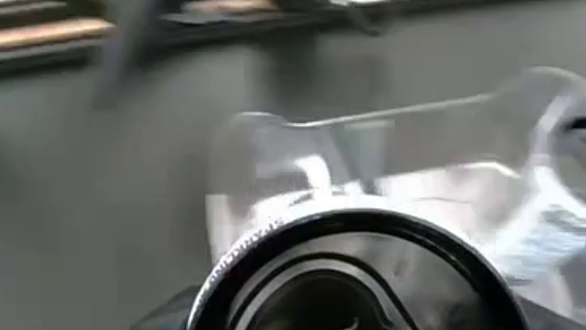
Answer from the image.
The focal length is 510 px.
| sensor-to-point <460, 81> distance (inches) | 19.4 |
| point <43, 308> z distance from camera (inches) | 15.1 |
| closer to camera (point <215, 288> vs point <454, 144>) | point <215, 288> |
